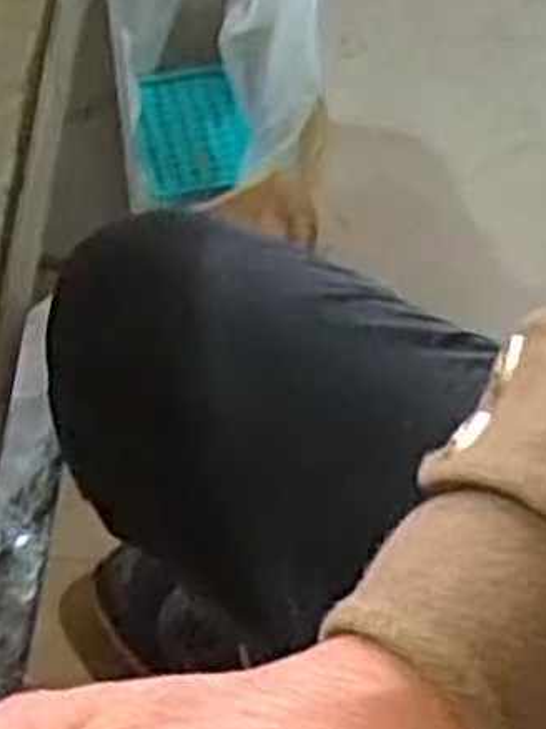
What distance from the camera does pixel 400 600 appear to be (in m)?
0.249

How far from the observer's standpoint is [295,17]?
0.976 metres

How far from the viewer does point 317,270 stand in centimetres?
50.6

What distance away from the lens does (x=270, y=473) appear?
0.474 m

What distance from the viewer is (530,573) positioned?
0.251 meters

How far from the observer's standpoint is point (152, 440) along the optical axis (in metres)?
0.497

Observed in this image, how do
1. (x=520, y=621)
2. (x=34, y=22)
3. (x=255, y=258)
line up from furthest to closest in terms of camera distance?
1. (x=255, y=258)
2. (x=34, y=22)
3. (x=520, y=621)

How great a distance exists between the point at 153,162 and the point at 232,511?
24.34 inches

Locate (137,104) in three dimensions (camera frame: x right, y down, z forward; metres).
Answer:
(-0.114, -0.216, 1.064)

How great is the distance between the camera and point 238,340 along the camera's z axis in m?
0.481

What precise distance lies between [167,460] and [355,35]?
104.0cm

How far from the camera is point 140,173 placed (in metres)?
1.047

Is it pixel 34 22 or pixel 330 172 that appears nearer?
pixel 34 22

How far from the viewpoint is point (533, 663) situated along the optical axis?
0.802ft

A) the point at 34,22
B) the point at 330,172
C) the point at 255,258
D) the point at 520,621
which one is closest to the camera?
the point at 520,621

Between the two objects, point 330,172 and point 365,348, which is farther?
point 330,172

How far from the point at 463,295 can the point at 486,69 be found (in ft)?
0.977

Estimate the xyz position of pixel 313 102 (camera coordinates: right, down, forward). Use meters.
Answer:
(0.031, -0.201, 0.988)

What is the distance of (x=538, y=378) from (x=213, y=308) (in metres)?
0.215

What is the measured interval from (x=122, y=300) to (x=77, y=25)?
8.93 inches

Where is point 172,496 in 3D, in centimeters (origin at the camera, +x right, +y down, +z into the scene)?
(-4.0, 5.3, 49.5)

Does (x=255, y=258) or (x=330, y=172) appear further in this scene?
(x=330, y=172)

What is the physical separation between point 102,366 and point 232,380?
0.183 ft
